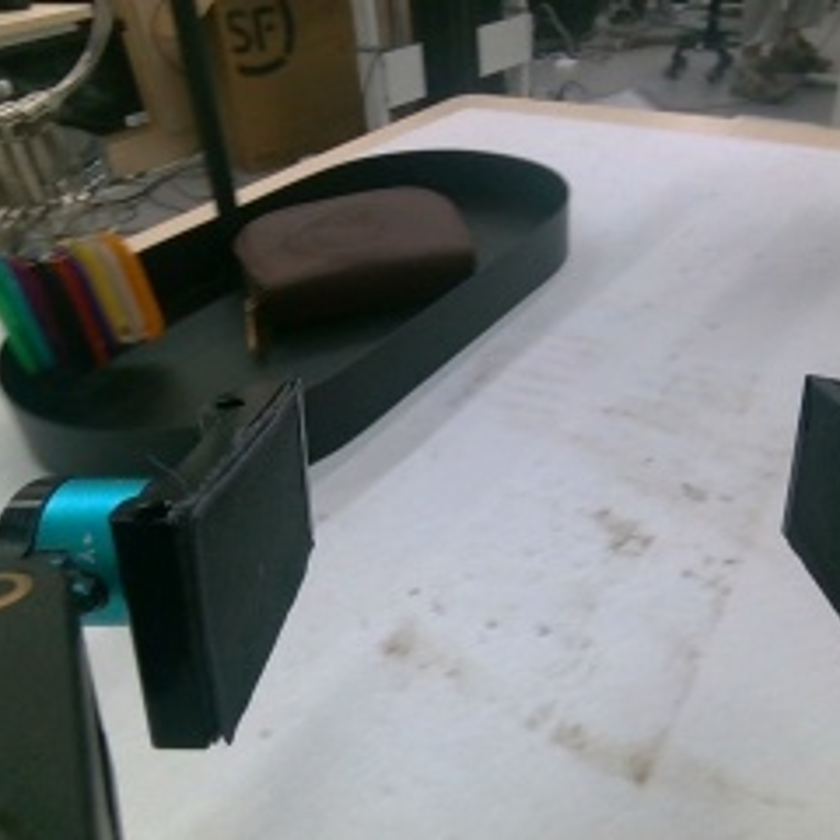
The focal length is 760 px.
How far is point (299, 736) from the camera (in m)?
0.181
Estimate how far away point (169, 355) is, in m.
0.333
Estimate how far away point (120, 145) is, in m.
2.456
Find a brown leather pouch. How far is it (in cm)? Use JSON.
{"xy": [351, 253], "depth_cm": 34.5}
